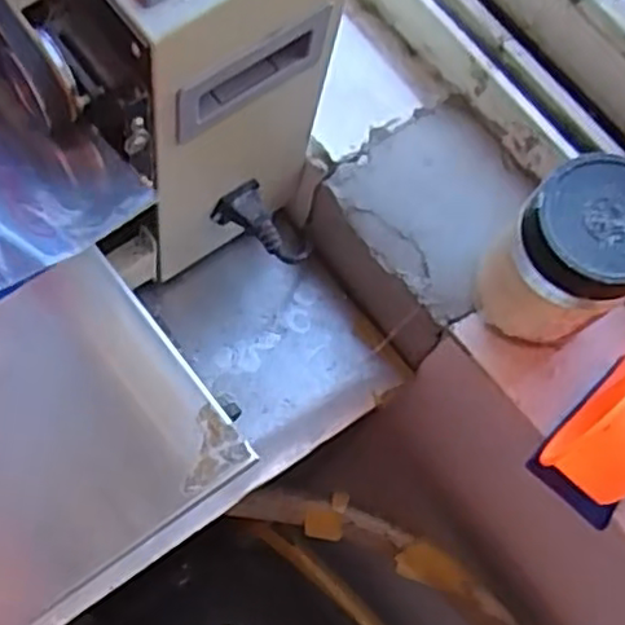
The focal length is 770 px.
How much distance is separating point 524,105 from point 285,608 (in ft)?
1.877

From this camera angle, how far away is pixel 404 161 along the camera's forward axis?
61.8 cm

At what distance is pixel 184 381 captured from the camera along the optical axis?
421mm

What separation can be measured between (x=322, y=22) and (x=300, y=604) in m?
0.644

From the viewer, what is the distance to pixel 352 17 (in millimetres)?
665

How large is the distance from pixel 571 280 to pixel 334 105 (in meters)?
0.229

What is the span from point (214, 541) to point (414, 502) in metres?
0.258

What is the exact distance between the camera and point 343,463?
79.1 centimetres

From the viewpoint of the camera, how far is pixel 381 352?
2.040 feet

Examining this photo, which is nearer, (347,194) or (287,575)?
(347,194)

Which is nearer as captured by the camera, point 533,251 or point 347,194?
point 533,251

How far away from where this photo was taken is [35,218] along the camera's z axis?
15.76 inches

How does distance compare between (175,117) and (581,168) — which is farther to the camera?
(581,168)

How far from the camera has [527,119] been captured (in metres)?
0.615

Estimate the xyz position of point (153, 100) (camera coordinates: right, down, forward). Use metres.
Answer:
(-0.085, -0.109, 0.418)

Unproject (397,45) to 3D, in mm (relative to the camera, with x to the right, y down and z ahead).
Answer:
(58, -200, 662)

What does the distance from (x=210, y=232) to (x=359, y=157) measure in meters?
0.121

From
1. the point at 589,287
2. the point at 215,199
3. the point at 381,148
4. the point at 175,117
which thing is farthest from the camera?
the point at 381,148

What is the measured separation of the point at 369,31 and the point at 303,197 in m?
0.140

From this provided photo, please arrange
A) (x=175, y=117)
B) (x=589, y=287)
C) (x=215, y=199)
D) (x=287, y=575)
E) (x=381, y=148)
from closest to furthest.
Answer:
(x=175, y=117)
(x=589, y=287)
(x=215, y=199)
(x=381, y=148)
(x=287, y=575)

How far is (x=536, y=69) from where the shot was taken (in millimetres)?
623

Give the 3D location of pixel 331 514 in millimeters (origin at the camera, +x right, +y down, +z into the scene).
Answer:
(15, 174, 659)

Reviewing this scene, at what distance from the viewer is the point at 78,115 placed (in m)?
0.423
